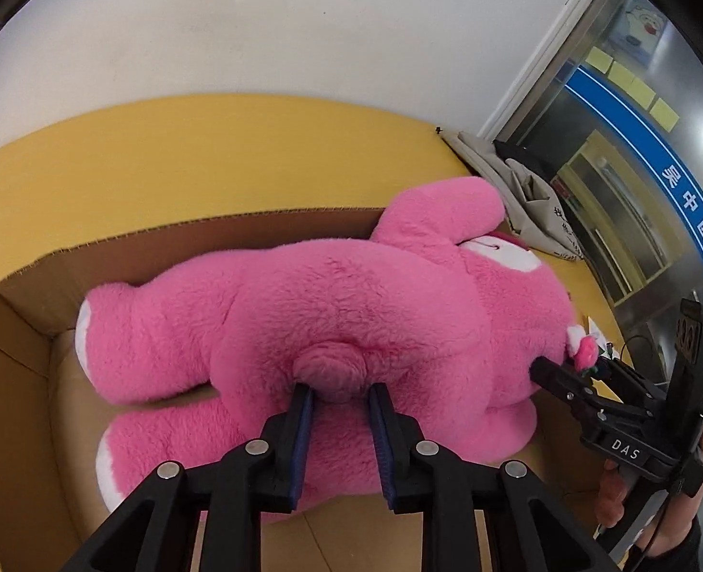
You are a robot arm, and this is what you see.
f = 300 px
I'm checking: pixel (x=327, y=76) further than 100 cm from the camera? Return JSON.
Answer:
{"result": false}
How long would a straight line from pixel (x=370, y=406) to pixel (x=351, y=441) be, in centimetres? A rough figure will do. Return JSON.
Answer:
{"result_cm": 2}
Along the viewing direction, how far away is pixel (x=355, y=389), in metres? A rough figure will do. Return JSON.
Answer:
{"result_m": 0.11}
